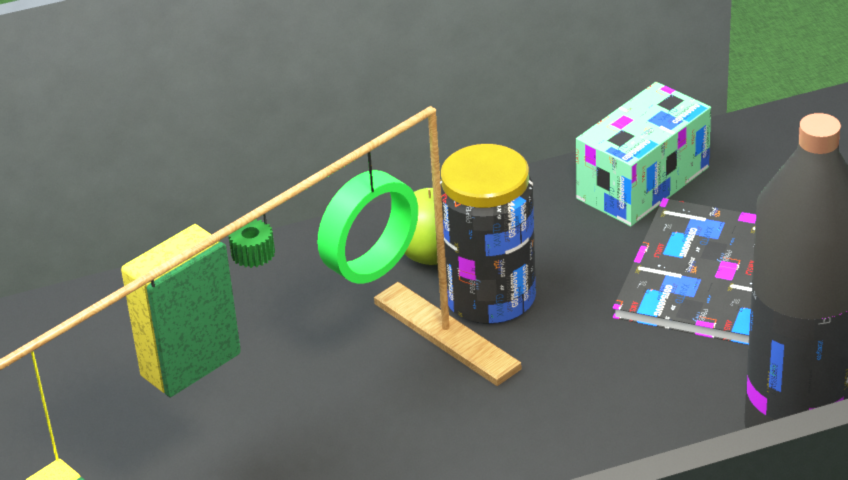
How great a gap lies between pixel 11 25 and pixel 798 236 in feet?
3.071

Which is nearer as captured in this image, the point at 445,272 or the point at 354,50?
the point at 445,272

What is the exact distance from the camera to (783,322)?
5.413 ft

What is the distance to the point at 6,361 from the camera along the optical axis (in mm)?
1505

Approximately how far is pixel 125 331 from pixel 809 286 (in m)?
0.643

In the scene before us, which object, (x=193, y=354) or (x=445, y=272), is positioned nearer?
(x=193, y=354)

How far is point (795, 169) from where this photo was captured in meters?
1.589

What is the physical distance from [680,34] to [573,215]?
53.0cm

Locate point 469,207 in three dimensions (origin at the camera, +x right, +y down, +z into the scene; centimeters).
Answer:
(3.9, -2.8, 180.8)

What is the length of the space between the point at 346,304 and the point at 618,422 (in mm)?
291

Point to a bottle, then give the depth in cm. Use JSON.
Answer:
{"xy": [800, 281], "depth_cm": 161.7}

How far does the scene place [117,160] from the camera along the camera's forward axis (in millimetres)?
2303

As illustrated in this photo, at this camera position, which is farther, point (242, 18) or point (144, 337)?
point (242, 18)

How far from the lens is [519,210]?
1.815 m

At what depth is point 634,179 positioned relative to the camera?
1.955m

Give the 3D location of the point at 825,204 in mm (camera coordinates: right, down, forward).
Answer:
(304, -27, 1584)

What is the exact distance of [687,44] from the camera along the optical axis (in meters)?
2.474

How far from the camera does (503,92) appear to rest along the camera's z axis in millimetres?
2426

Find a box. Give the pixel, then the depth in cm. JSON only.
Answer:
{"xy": [643, 153], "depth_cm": 195.3}
